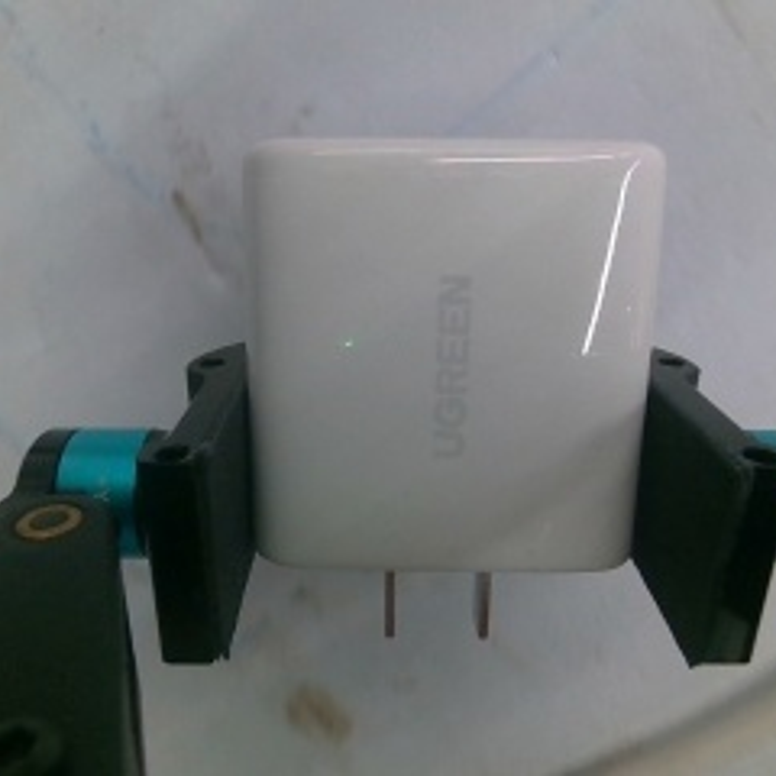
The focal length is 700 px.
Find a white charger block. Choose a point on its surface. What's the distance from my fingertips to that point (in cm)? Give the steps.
Where the fingertips would meet: at (432, 434), depth ≈ 11.4 cm
White charger block: at (454, 279), depth ≈ 8.3 cm
Forward = object depth - fingertip depth = 8.3 - 11.4 = -3.1 cm
Right of the fingertips ≈ 0.0 cm
Down from the fingertips ≈ -2.0 cm
Total distance = √(forward² + right² + down²) = √((-3.1)² + 0.0² + (-2.0)²) = 3.7 cm
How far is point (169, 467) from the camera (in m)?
0.073
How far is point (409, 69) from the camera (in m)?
0.119
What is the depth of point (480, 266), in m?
0.083
